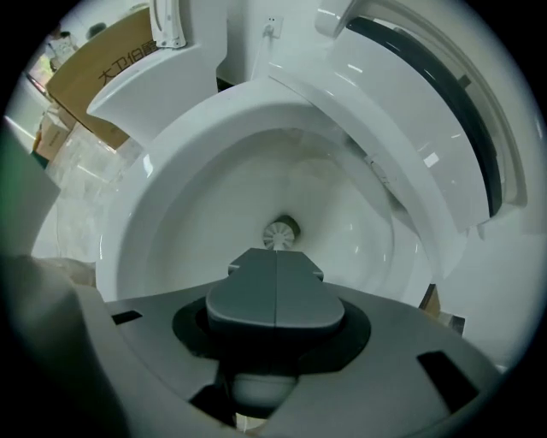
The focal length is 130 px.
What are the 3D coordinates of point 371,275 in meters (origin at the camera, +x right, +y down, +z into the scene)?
(0.166, 0.100, 0.177)

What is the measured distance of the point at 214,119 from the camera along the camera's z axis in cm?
11.0

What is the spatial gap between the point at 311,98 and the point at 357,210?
20.5 centimetres

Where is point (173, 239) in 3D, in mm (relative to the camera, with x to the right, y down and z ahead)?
(-142, 32, 157)

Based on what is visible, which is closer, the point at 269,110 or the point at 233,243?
the point at 269,110

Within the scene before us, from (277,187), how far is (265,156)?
0.259 feet

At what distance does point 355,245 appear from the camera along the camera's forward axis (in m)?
0.225

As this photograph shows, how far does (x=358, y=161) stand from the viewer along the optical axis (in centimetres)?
16.8

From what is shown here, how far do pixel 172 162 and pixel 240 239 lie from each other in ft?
0.643

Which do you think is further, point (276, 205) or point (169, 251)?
point (276, 205)

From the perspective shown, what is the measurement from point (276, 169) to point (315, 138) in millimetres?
92

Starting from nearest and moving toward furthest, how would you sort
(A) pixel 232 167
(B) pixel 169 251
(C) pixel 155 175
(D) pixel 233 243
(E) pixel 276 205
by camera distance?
(C) pixel 155 175 → (B) pixel 169 251 → (A) pixel 232 167 → (D) pixel 233 243 → (E) pixel 276 205

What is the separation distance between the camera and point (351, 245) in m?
0.230

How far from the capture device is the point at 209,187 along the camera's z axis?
18.7 cm

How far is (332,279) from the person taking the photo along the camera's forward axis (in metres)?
0.223

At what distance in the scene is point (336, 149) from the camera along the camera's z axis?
0.186 metres

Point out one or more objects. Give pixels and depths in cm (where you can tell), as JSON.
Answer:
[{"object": "toilet bowl", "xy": [162, 213], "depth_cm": 11.6}, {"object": "toilet brush", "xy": [280, 233]}]

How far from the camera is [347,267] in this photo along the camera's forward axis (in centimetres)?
21.8
